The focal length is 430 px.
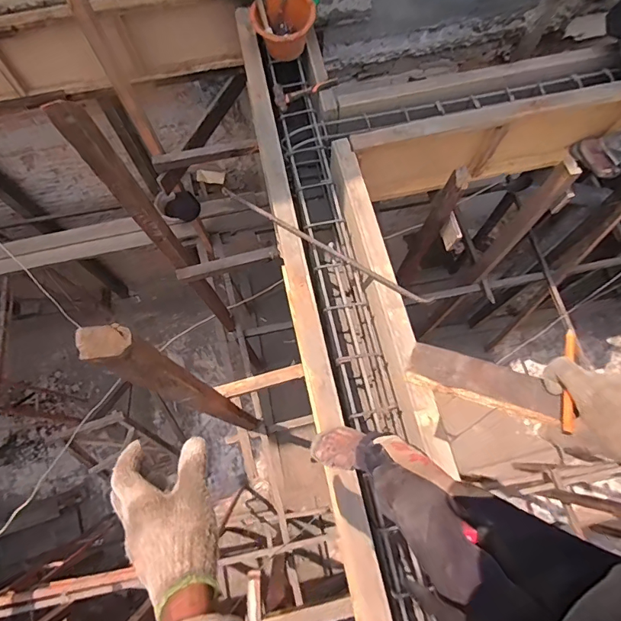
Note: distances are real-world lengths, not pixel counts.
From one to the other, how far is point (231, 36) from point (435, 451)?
1968mm

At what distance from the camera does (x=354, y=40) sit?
2348mm

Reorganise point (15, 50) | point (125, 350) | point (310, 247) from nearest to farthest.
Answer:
point (125, 350) < point (310, 247) < point (15, 50)

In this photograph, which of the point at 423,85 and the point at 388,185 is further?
the point at 388,185

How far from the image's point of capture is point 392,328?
1.367 metres

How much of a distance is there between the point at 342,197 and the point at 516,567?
4.060 feet

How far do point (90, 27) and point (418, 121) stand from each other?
1.211 metres

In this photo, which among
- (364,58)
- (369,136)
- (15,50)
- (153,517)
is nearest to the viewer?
(153,517)

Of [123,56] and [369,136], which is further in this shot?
[123,56]

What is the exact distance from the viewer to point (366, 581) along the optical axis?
3.827 feet

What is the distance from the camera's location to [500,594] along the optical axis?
506 mm

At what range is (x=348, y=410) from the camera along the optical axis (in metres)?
1.285

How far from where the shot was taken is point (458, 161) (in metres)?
1.823

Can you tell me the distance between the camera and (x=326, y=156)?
161.3 cm

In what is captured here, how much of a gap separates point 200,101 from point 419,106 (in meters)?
1.446

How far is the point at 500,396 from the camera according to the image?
0.588 meters

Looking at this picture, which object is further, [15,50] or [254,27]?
[15,50]

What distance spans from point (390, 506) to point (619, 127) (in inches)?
69.27

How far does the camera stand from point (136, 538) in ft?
1.289

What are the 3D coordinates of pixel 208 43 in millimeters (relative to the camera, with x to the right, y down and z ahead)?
(-495, -1295, 1963)

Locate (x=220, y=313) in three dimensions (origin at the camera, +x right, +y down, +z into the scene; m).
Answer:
(-0.550, 0.010, 2.571)

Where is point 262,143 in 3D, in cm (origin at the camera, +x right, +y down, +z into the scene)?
(-18.1, -63.2, 156.1)

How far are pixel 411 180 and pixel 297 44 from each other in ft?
2.600
